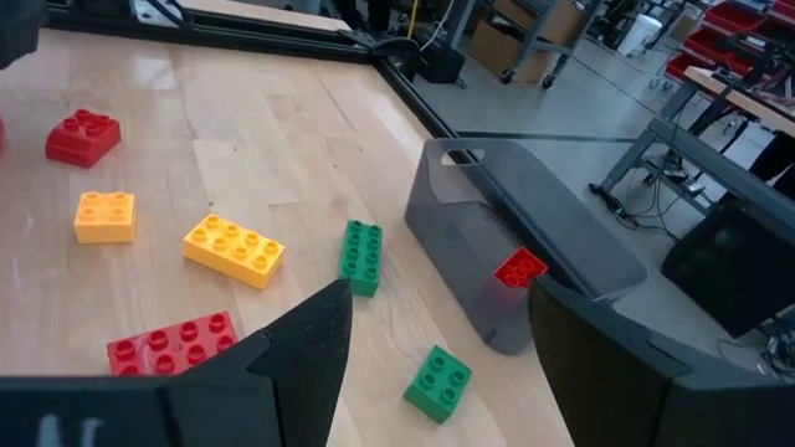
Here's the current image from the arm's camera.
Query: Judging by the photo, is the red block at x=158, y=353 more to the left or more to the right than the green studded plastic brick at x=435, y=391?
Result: left
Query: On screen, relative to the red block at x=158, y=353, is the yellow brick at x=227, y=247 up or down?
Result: up
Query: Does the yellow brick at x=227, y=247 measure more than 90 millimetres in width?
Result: no
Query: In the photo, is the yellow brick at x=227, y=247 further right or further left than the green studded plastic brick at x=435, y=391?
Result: left
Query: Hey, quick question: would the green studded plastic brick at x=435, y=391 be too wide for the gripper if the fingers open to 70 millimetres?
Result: no
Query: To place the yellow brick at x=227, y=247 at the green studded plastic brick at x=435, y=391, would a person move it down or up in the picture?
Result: down
